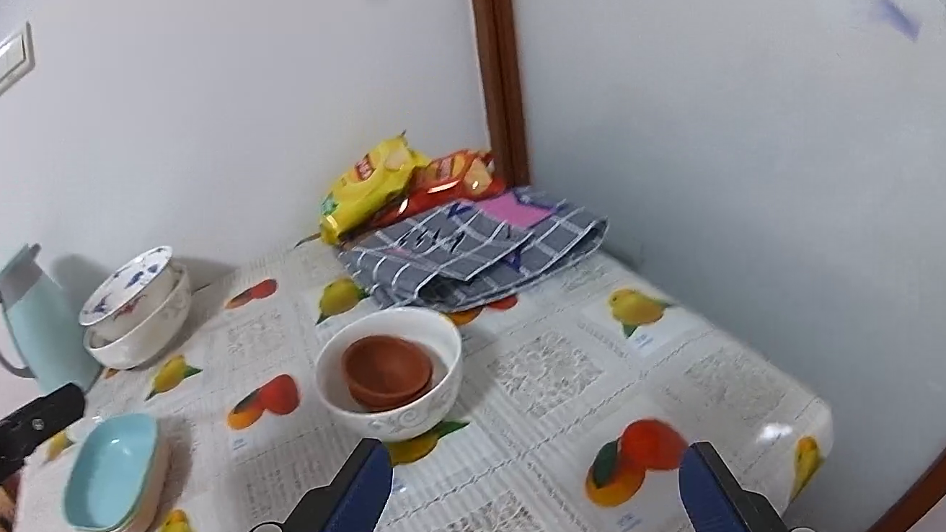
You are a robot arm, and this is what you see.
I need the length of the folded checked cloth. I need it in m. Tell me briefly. around 0.275 m
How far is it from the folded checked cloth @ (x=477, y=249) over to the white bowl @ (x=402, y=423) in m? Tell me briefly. 0.257 m or so.
